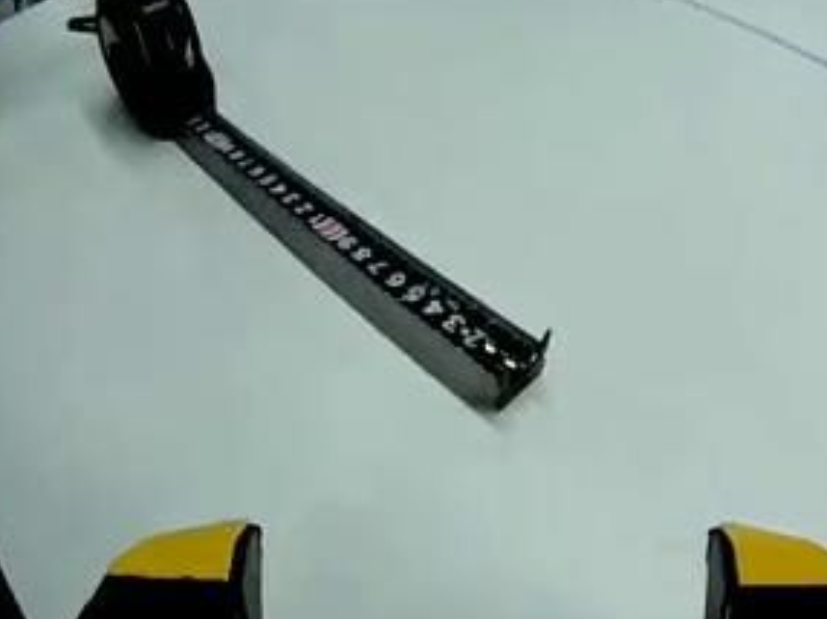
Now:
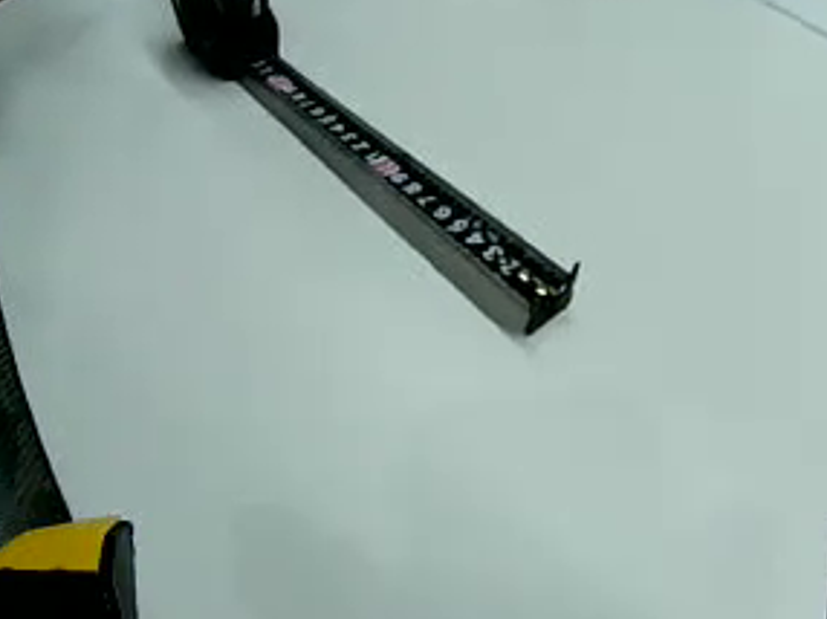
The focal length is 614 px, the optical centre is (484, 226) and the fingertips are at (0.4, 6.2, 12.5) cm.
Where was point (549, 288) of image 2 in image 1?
[518, 359]
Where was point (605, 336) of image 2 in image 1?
[581, 404]
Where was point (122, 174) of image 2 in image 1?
[57, 249]
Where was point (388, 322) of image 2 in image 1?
[345, 405]
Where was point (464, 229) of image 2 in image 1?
[420, 298]
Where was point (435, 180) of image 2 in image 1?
[385, 244]
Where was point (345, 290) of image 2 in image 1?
[296, 372]
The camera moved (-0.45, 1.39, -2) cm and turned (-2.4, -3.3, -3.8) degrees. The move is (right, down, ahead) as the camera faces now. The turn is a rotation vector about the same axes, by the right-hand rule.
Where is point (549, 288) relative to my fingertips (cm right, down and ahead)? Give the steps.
Same point in image 1: (518, 359)
Lens distortion: small
Without the rotation = (518, 359) rotated by (2.4, 3.3, 3.8) degrees = (545, 336)
Shift in y = 336 − 288 = 48 px
Pixels from centre = 336 − 226 = 110 px
Depth = (focal length × move down − pixels from centre × move ahead) ÷ shift = (614 × 1.39 − 110 × (-2)) ÷ 48 = (853.46 − (-220)) ÷ 48 = 1073.46 ÷ 48 = 22.4 cm
Right of the camera = (x − centre x) × depth ÷ focal length = (549 − 484) × 22.4 ÷ 614 = 2.4 cm
Down from the camera = (y − centre y) × depth ÷ focal length = (288 − 226) × 22.4 ÷ 614 = 2.3 cm
From the fingertips = (right, down, depth) − fingertips = (2.4, 2.3, 22.4) − (0.4, 6.2, 12.5) = (2.0, -3.9, 9.9) cm
Between the fingers? no
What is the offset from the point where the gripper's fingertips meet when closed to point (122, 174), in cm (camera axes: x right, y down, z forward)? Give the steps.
Same point in image 1: (57, 249)
Lens distortion: too large to triangulate
Depth ≈ 27.1 cm
Right of the camera ≈ -18.2 cm
Down from the camera ≈ -2.6 cm
From the fingertips = (right, down, depth) − fingertips = (-18.2, -2.6, 27.1) − (0.4, 6.2, 12.5) = (-18.6, -8.8, 14.6) cm
Between the fingers? no
